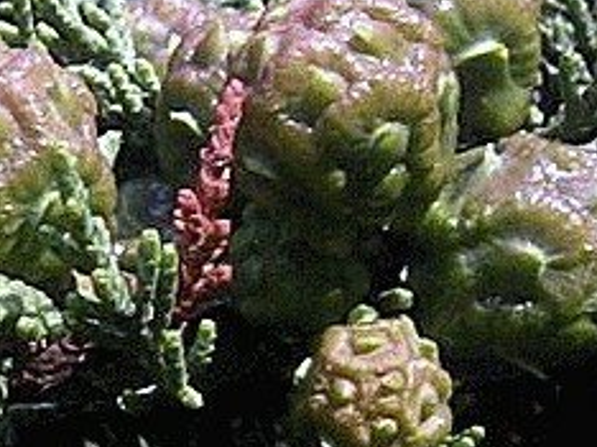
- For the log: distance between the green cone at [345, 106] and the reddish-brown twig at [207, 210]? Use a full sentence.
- A straight line from the green cone at [345, 106] to the reddish-brown twig at [207, 210] would be 1.6 centimetres long.
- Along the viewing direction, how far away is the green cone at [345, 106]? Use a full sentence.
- From the lens, the green cone at [345, 106] is about 16.9 centimetres away.
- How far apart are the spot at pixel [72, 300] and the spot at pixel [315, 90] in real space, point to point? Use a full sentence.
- The 3D distance between the spot at pixel [72, 300] and the spot at pixel [315, 90] comes to 2.2 centimetres.
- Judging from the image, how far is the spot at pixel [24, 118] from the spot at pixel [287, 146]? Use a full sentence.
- The estimated distance from the spot at pixel [287, 146] to the spot at pixel [24, 118] is 1.8 centimetres.
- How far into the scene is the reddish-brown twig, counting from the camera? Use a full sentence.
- By my estimate, the reddish-brown twig is 18.2 centimetres from the camera.
